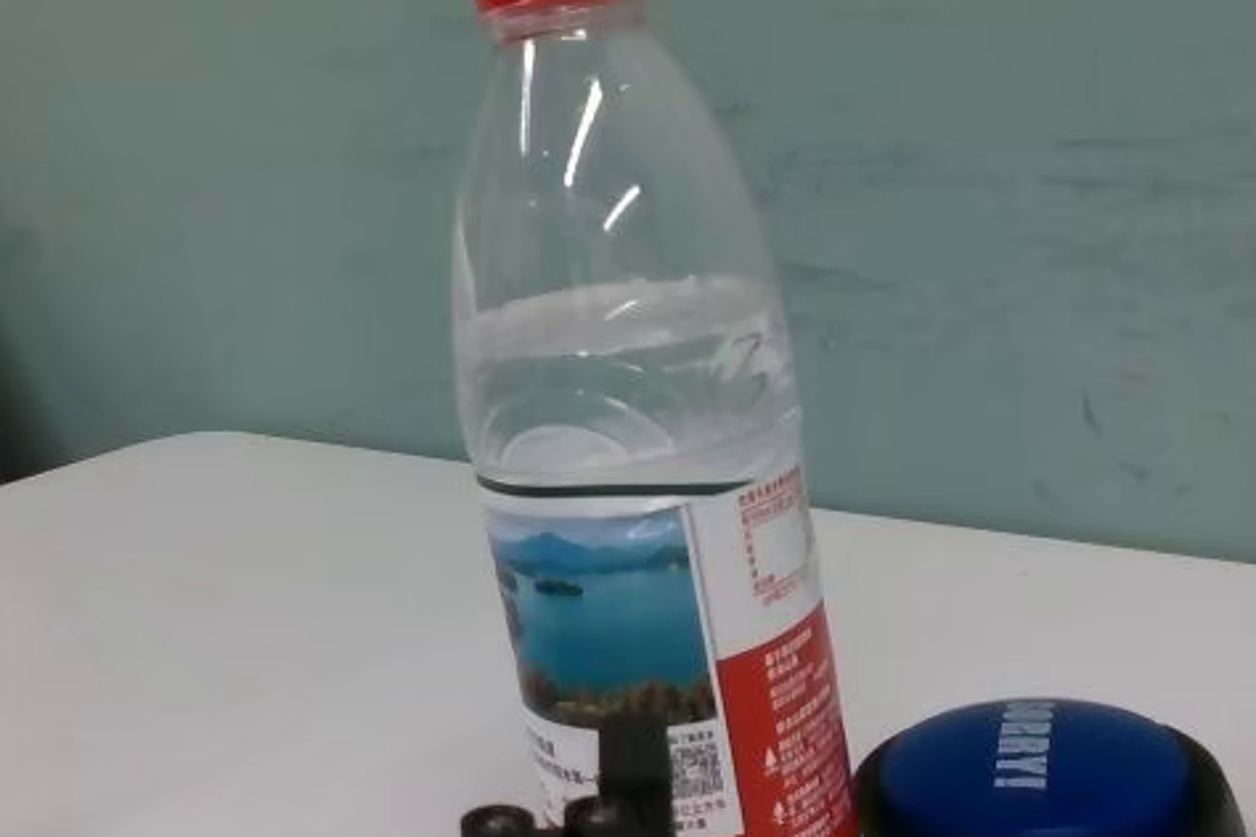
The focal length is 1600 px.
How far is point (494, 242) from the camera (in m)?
0.28
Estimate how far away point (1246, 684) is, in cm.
44.9
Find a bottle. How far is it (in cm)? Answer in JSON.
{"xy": [624, 343], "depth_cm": 27.6}
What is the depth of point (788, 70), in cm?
60.1
